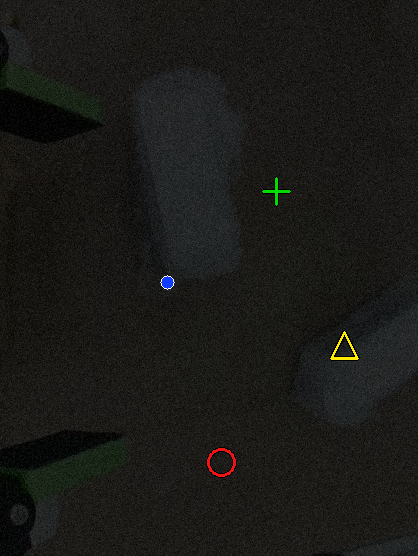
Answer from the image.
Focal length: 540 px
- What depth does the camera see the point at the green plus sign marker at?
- 48 centimetres
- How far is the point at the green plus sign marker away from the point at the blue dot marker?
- 13 centimetres
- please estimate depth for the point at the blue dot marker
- 46 centimetres
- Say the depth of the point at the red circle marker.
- 46 centimetres
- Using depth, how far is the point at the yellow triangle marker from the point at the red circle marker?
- 15 centimetres
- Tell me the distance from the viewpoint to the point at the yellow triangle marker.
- 43 centimetres
